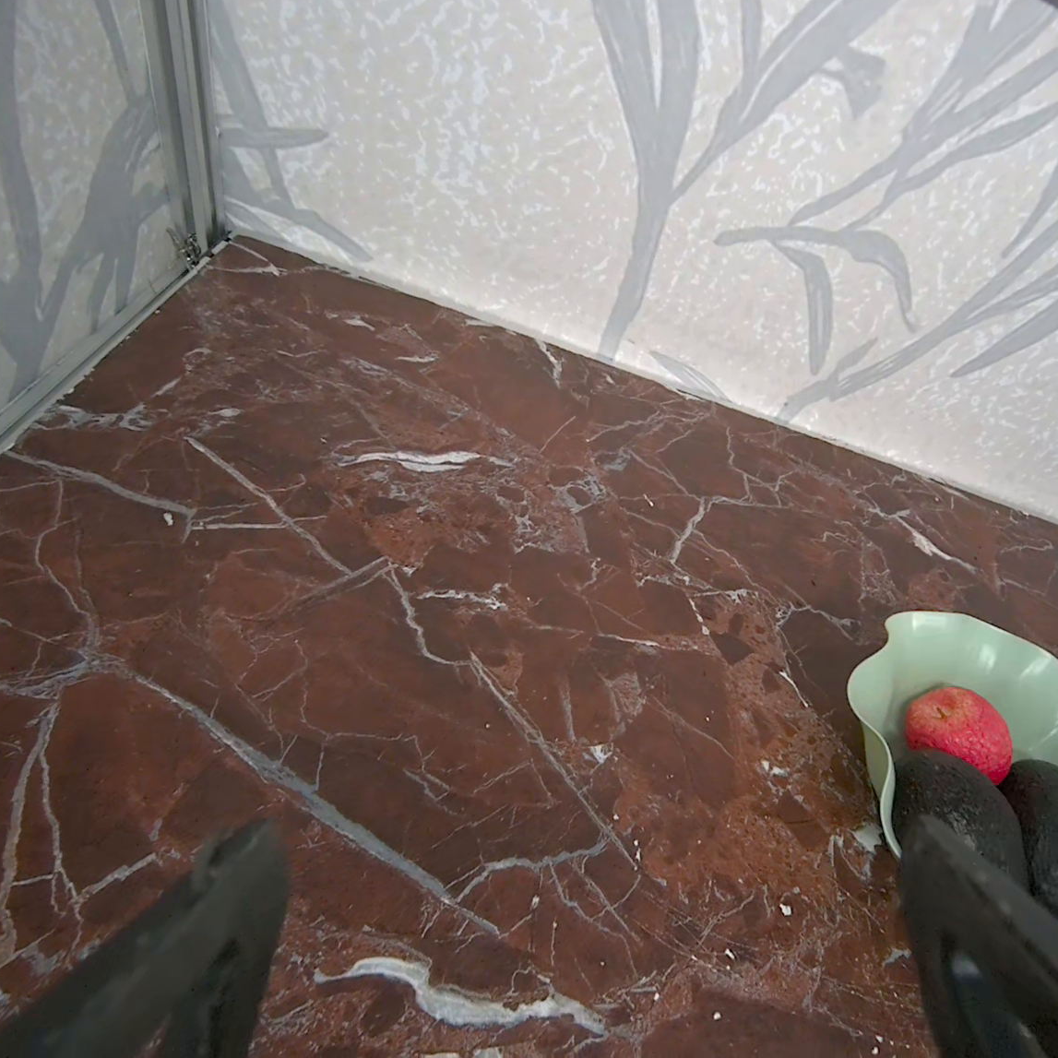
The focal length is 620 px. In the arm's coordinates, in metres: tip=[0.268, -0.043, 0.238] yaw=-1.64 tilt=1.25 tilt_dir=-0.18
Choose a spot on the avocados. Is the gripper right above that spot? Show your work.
Avocados: pixel (954, 801)
Going straight down, the gripper lands at: (402, 1042)
Error right in the picture ≈ 0.273 m
Error up in the picture ≈ 0.095 m
Picture right, in the arm's axes = (cos(yaw), sin(yaw)) = (cos(-1.64), sin(-1.64)) = (-0.069, -0.998)
Picture up, in the arm's axes = (-sin(yaw), cos(yaw)) = (0.998, -0.069)
Move = error right × picture right + error up × picture up = 0.273 × (-0.069, -0.998) + 0.095 × (0.998, -0.069) = (0.076, -0.279) m
Goal = tip + move = (0.268, -0.043) + (0.076, -0.279) = (0.344, -0.322) m
Distance to move = √(0.076² + (-0.279)²) = 0.289 m
Lined up (within 0.02 m)? 0.289 ≥ 0.02, so no
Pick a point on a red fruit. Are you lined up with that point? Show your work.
Red fruit: pixel (958, 729)
Going straight down, the gripper lands at: (402, 1042)
Error right in the picture ≈ 0.302 m
Error up in the picture ≈ 0.139 m
Picture right, in the arm's axes = (cos(yaw), sin(yaw)) = (cos(-1.64), sin(-1.64)) = (-0.069, -0.998)
Picture up, in the arm's axes = (-sin(yaw), cos(yaw)) = (0.998, -0.069)
Move = error right × picture right + error up × picture up = 0.302 × (-0.069, -0.998) + 0.139 × (0.998, -0.069) = (0.118, -0.311) m
Goal = tip + move = (0.268, -0.043) + (0.118, -0.311) = (0.386, -0.354) m
Distance to move = √(0.118² + (-0.311)²) = 0.333 m
Lined up (within 0.02 m)? 0.333 ≥ 0.02, so no
